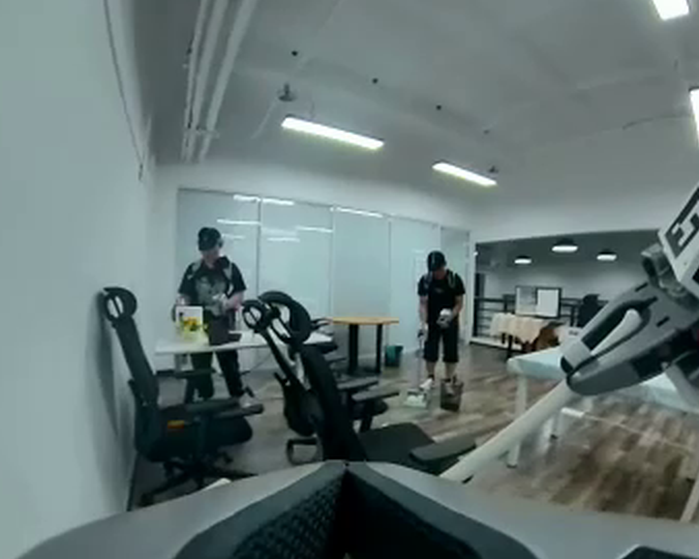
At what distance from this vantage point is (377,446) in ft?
4.025

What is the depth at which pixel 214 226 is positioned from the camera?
11.647ft

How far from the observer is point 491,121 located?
3.913 m

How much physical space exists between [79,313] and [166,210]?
2764 millimetres

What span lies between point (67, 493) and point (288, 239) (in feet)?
11.974

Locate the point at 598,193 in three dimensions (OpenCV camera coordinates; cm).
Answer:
(353.7, -129.2, 380.7)

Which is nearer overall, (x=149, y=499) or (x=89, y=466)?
(x=89, y=466)

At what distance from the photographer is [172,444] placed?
1.199 meters

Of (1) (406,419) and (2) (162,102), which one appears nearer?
(1) (406,419)

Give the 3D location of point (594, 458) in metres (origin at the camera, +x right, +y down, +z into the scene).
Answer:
(1.754, 1.215, 1.685)

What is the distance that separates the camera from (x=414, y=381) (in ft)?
11.716

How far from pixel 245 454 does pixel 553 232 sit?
16.437ft

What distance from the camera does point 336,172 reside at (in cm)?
434.9

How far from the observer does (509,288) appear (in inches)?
217.88

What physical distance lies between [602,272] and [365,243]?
3.829 m

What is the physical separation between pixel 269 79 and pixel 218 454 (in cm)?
342.8

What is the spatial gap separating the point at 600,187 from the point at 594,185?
97 millimetres

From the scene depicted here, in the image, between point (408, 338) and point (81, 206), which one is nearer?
point (81, 206)

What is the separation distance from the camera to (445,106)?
369.8cm

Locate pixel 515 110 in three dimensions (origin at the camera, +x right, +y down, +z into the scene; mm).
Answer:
(2114, -2183, 3570)

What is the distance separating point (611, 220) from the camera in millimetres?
3692

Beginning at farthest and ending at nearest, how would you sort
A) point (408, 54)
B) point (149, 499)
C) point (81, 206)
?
point (408, 54), point (149, 499), point (81, 206)

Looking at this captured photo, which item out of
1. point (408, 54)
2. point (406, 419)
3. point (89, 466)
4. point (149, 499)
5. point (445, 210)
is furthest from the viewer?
point (445, 210)
